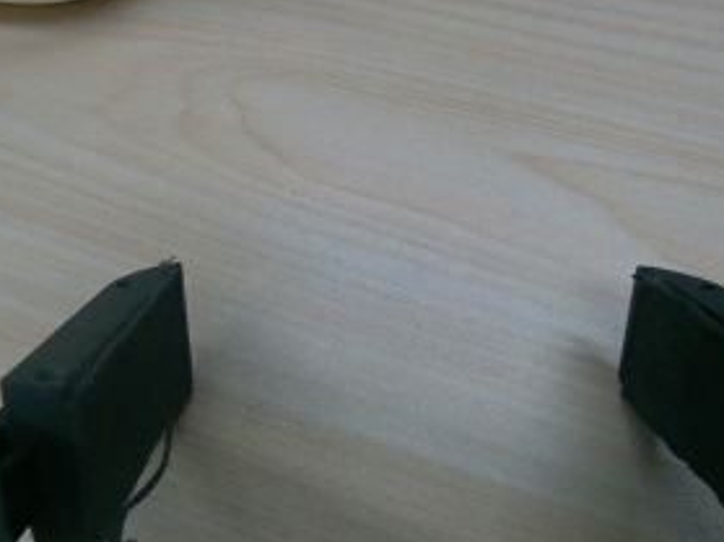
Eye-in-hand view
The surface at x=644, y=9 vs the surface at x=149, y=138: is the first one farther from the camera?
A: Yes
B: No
A
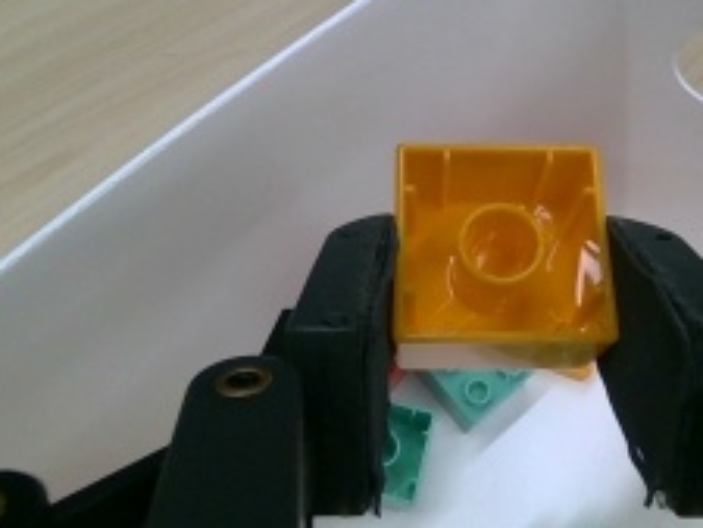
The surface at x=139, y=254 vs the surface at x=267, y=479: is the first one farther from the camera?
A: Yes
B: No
A
